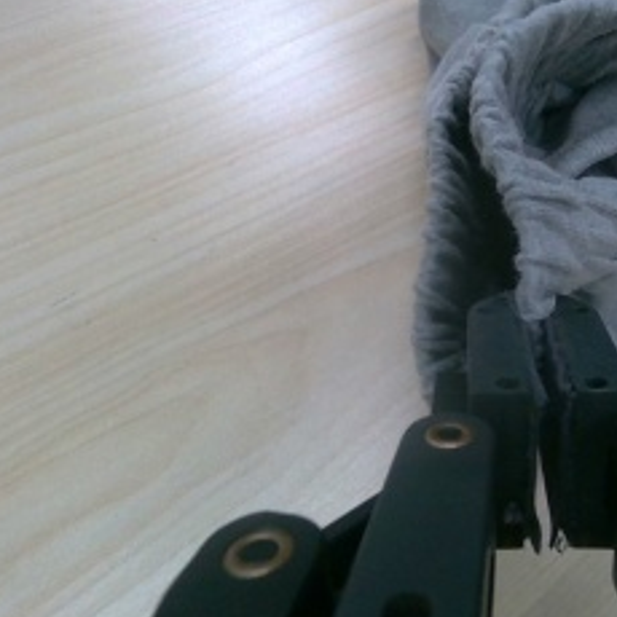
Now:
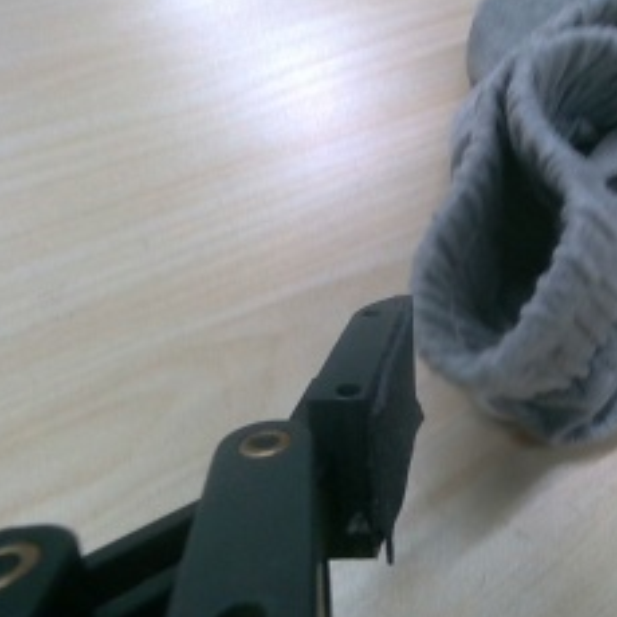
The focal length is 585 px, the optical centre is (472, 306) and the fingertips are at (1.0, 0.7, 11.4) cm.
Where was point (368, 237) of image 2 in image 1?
[383, 220]
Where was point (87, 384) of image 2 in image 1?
[115, 393]
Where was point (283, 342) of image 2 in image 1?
[310, 336]
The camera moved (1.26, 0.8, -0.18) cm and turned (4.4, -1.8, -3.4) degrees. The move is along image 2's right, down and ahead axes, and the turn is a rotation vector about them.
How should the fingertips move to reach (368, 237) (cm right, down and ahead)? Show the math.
In image 1: (383, 220)
Lens distortion: small
Without the rotation = (383, 220) rotated by (-4.4, 1.8, 3.4) degrees = (406, 261)
Disparity in x = 406 − 368 = 38 px
Pixels from centre = 406 − 472 = -66 px
Depth = (focal length × move right − pixels from centre × move ahead) / disparity = (585 × 1.26 − (-66) × (-0.18)) / 38 = (737.1 − 11.88) / 38 = 725.22 / 38 = 19.1 cm
Right of the camera = (x − centre x) × depth / focal length = (368 − 472) × 19.1 / 585 = -3.4 cm
Down from the camera = (y − centre y) × depth / focal length = (237 − 306) × 19.1 / 585 = -2.3 cm
From the fingertips = (right, down, depth) − fingertips = (-3.4, -2.3, 19.1) − (1.0, 0.7, 11.4) = (-4.4, -3.0, 7.7) cm
Between the fingers? no
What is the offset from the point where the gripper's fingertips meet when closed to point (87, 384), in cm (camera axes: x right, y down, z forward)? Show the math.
In image 1: (115, 393)
Lens distortion: small
Without the rotation = (115, 393) rotated by (-4.4, 1.8, 3.4) degrees = (130, 417)
Disparity in x = 130 − 87 = 43 px
Pixels from centre = 130 − 472 = -342 px
Depth = (focal length × move right − pixels from centre × move ahead) / disparity = (585 × 1.26 − (-342) × (-0.18)) / 43 = (737.1 − 61.56) / 43 = 675.54 / 43 = 15.7 cm
Right of the camera ≈ -10.5 cm
Down from the camera ≈ 2.1 cm
From the fingertips = (right, down, depth) − fingertips = (-10.5, 2.1, 15.7) − (1.0, 0.7, 11.4) = (-11.5, 1.4, 4.3) cm
Between the fingers? no
